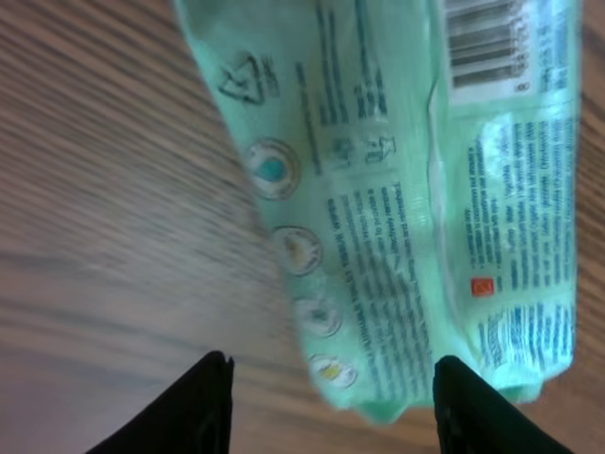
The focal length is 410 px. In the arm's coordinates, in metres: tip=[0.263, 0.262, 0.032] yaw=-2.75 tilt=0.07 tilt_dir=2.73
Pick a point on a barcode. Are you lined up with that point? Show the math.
Barcode: at (487, 23)
Spot straight below the gripper: (341, 338)
Gap right in the picture ≈ 0.026 m
Gap up in the picture ≈ 0.074 m
Picture right, in the arm's axes = (cos(yaw), sin(yaw)) = (cos(-2.75), sin(-2.75)) = (-0.924, -0.382)
Picture up, in the arm's axes = (-sin(yaw), cos(yaw)) = (0.382, -0.924)
Move = gap right × picture right + gap up × picture up = 0.026 × (-0.924, -0.382) + 0.074 × (0.382, -0.924) = (0.004, -0.078) m
Target = tip + move = (0.263, 0.262) + (0.004, -0.078) = (0.267, 0.184) m
Distance to move = √(0.004² + (-0.078)²) = 0.078 m
Lined up (within 0.02 m)? 0.078 ≥ 0.02, so no
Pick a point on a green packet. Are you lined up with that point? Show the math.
Green packet: at (396, 101)
Spot straight below the gripper: (341, 338)
Gap right in the picture ≈ 0.011 m
Gap up in the picture ≈ 0.059 m
Picture right, in the arm's axes = (cos(yaw), sin(yaw)) = (cos(-2.75), sin(-2.75)) = (-0.924, -0.382)
Picture up, in the arm's axes = (-sin(yaw), cos(yaw)) = (0.382, -0.924)
Move = gap right × picture right + gap up × picture up = 0.011 × (-0.924, -0.382) + 0.059 × (0.382, -0.924) = (0.012, -0.059) m
Target = tip + move = (0.263, 0.262) + (0.012, -0.059) = (0.275, 0.203) m
Distance to move = √(0.012² + (-0.059)²) = 0.060 m
Lined up (within 0.02 m)? 0.060 ≥ 0.02, so no
